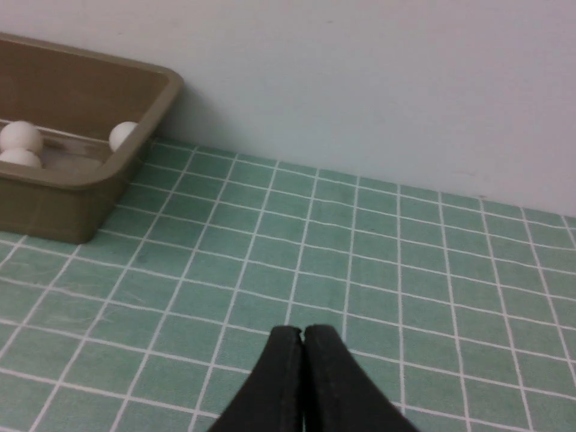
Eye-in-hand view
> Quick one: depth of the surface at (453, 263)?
50.6 cm
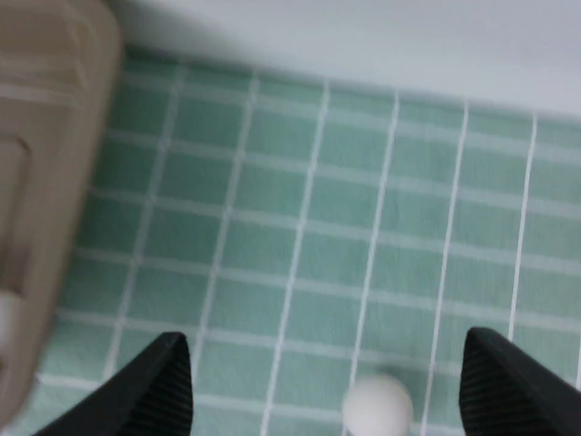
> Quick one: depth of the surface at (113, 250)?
33.3 cm
